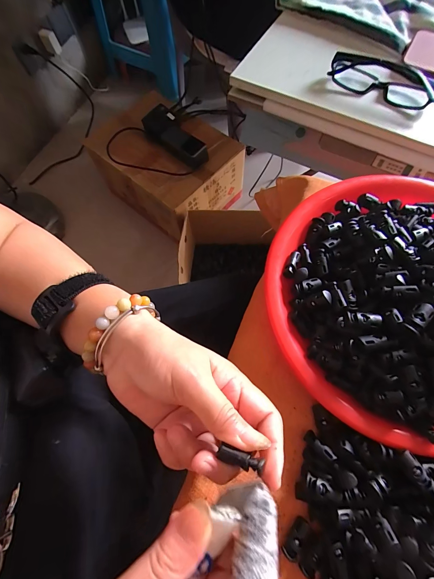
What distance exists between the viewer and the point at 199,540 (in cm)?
12.9

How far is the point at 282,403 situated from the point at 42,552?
222 mm

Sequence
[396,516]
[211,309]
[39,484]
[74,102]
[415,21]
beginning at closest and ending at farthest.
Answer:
[396,516] → [39,484] → [211,309] → [415,21] → [74,102]

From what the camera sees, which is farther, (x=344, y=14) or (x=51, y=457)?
(x=344, y=14)

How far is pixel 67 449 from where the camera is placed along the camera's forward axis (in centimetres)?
24.6

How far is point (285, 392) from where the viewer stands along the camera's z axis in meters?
0.246

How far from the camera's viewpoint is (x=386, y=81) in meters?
0.354

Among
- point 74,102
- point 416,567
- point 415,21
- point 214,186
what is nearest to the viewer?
point 416,567

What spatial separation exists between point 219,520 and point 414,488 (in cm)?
15.9

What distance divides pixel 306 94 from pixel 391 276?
0.278 meters

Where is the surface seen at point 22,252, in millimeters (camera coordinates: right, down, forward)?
(-171, -32, 240)

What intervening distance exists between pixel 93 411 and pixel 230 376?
160mm

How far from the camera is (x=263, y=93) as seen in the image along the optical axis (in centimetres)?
36.6

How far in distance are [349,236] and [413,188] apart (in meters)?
0.100

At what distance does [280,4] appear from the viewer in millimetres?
436

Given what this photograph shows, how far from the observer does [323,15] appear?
0.411 metres

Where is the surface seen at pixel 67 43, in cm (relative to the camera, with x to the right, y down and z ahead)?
(-51.4, -84.6, 94.4)

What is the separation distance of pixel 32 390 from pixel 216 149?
0.725 m

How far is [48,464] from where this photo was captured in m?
0.234

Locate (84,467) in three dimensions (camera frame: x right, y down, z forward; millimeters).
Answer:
(-121, 163, 251)

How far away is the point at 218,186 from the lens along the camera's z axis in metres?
0.771

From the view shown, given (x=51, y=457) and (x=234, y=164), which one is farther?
(x=234, y=164)
